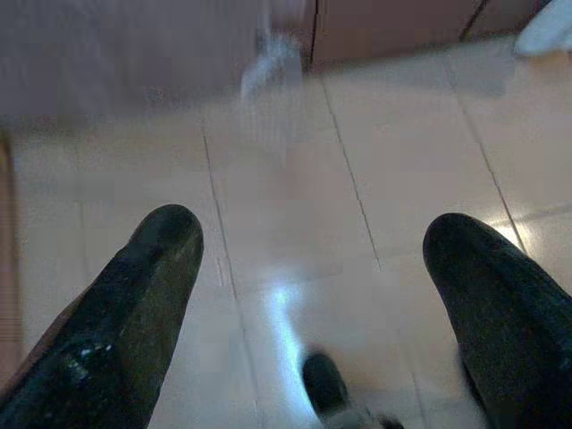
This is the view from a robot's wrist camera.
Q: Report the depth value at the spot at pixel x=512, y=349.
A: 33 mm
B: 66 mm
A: B
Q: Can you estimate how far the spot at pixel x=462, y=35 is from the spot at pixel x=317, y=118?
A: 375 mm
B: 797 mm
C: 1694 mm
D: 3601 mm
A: A
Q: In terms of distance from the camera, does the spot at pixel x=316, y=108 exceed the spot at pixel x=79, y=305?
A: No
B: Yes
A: B
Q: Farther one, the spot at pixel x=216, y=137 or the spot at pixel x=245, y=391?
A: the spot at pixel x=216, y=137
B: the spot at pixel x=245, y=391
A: A
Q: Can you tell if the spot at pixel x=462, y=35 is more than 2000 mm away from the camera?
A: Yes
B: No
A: B
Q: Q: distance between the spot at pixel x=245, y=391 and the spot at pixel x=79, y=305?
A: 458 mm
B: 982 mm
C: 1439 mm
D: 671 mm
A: D
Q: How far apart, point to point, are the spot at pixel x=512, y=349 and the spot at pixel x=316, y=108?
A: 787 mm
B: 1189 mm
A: A
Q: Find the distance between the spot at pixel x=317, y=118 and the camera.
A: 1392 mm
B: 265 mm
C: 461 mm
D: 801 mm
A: D
